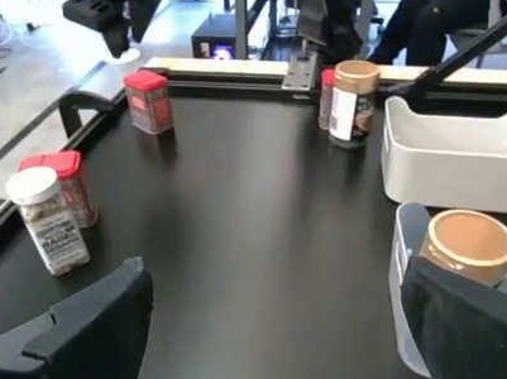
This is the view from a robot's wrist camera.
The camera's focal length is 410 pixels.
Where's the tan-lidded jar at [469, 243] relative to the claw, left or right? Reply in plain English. For alignment with the tan-lidded jar at [469, 243], the direction of travel is right.
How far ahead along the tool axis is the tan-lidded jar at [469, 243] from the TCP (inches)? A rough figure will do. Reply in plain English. Depth-wise, along the approach, the tan-lidded jar at [469, 243] lies in front of the fingers by 7 inches.
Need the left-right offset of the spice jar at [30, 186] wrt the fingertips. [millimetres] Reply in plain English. To be in line with the spice jar at [30, 186], the fingertips should slide 211 millimetres left.
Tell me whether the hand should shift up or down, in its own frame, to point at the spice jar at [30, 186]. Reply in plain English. In the end effector's frame, the vertical direction toward the spice jar at [30, 186] is down.
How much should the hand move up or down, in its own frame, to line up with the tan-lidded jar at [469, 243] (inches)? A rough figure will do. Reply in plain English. The up/down move of the end effector in its own frame that lines it up with the tan-lidded jar at [469, 243] is 3 inches down.
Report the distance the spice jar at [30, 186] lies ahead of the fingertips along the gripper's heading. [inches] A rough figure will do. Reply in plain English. Along the gripper's pointing direction, the spice jar at [30, 186] lies ahead of the fingertips by 11 inches.
